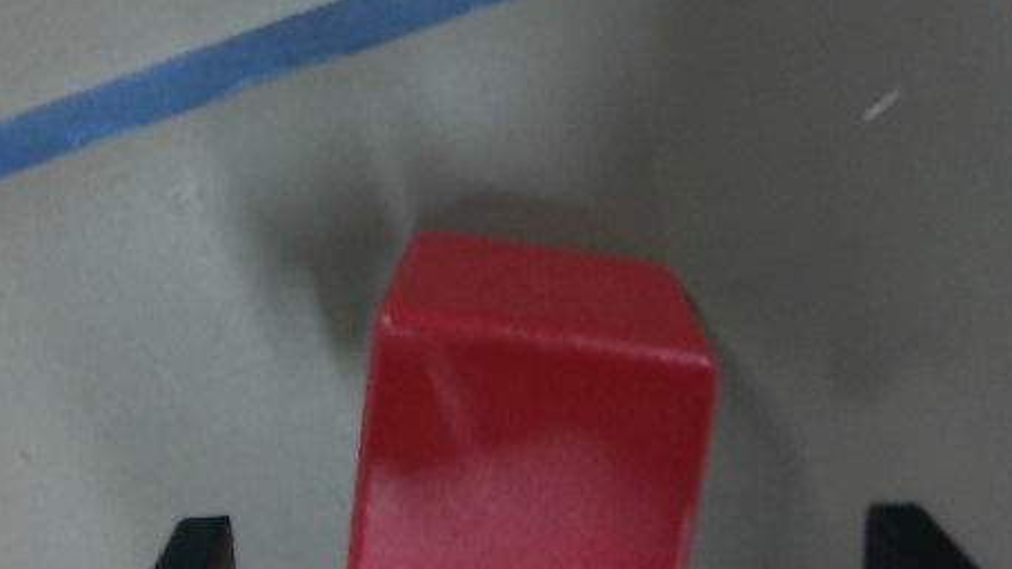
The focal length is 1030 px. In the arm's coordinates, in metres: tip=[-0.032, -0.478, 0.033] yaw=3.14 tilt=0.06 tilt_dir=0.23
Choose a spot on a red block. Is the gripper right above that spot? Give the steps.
Red block: at (541, 383)
Where the gripper would land: (541, 533)
Gap right in the image ~ 0.000 m
Gap up in the image ~ 0.029 m
Image right, in the arm's axes = (cos(yaw), sin(yaw)) = (cos(3.14), sin(3.14)) = (-1.000, 0.002)
Image up, in the arm's axes = (-sin(yaw), cos(yaw)) = (-0.002, -1.000)
Move = gap right * image right + gap up * image up = 0.000 * (-1.000, 0.002) + 0.029 * (-0.002, -1.000) = (0.000, -0.029) m
New position = tip + move = (-0.032, -0.478) + (0.000, -0.029) = (-0.032, -0.507) m
Length of the move = sqrt(0.000**2 + (-0.029)**2) = 0.029 m
Lined up (within 0.02 m)? 0.029 >= 0.02, so no
